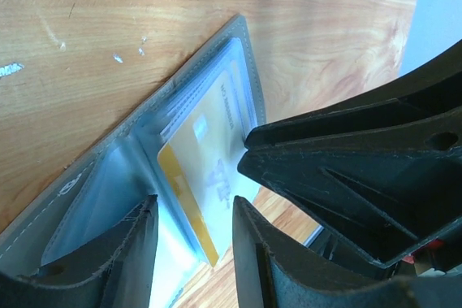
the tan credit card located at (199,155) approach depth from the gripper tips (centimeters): 2
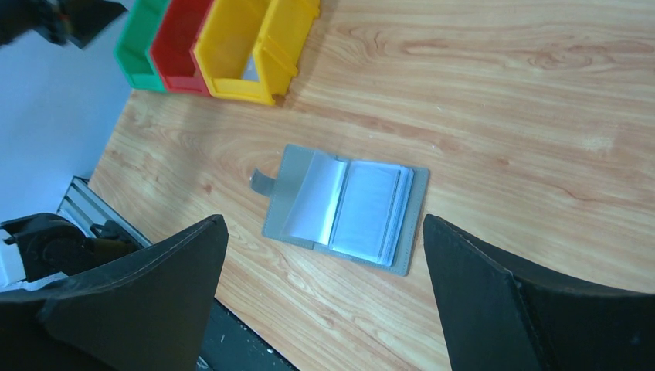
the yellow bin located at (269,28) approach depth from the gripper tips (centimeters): 30
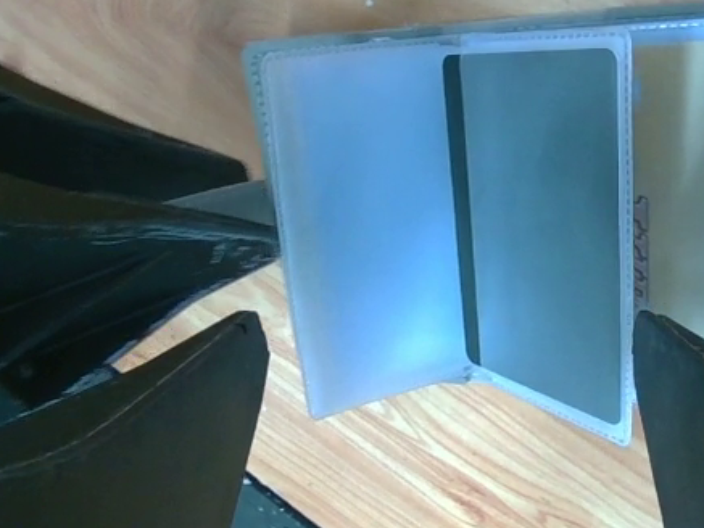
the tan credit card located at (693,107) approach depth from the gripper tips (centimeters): 4
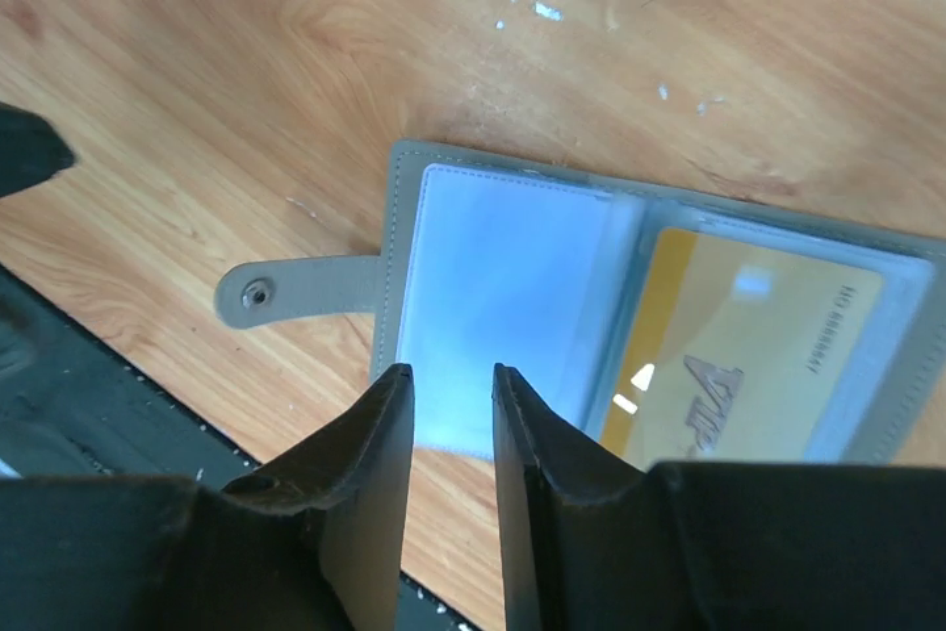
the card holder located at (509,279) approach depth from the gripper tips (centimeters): 3
